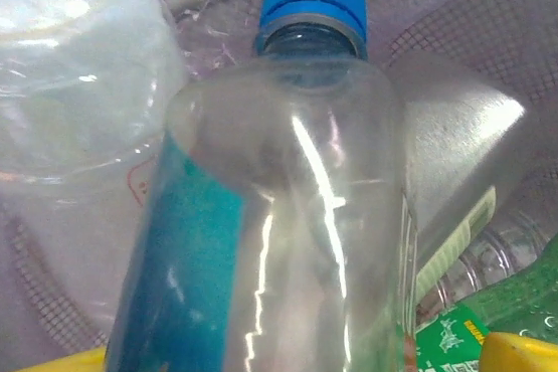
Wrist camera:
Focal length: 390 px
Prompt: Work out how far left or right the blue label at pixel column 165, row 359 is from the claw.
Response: Left 24 mm

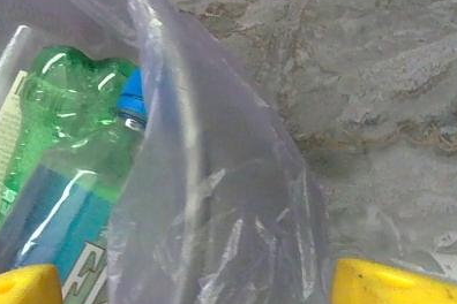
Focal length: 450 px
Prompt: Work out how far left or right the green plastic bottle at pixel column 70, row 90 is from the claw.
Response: Left 57 mm

